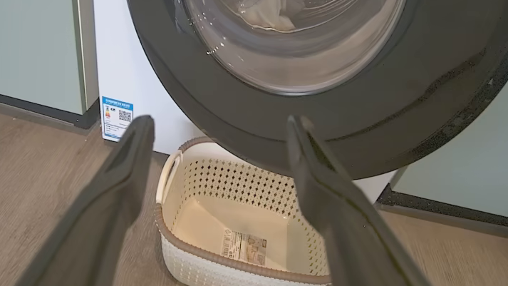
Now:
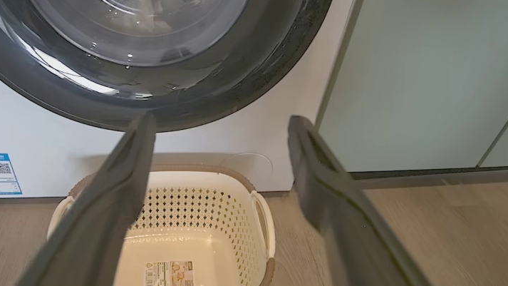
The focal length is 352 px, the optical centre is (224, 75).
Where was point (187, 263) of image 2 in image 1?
[262, 240]
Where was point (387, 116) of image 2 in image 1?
[492, 153]
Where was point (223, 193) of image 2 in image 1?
hidden
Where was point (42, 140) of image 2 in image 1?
[162, 99]
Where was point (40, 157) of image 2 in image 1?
[156, 114]
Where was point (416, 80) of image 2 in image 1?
out of view
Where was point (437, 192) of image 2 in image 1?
out of view
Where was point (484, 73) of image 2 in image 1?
out of view
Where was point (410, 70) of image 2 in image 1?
out of view
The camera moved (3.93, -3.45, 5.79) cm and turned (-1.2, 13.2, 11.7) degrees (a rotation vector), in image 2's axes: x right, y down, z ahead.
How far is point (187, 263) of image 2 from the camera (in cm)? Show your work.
Same point in image 1: (262, 240)
Lens distortion: small
Corrected for the turn = (262, 240) rotated by (1.2, -13.2, -11.7) degrees = (213, 227)
Disparity in y = 227 - 263 = -36 px
Pixels from centre = 227 - 75 = 152 px
Depth = (focal length × move down - pixels from centre × move ahead) / disparity = (352 × (-3.45) - 152 × 5.79) / (-36) = (-1214.4 - 880.08) / (-36) = -2094.48 / (-36) = 58.2 cm
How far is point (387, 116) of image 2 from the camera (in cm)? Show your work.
Same point in image 1: (492, 153)
Lens distortion: too large to triangulate
Depth ≈ 62.9 cm
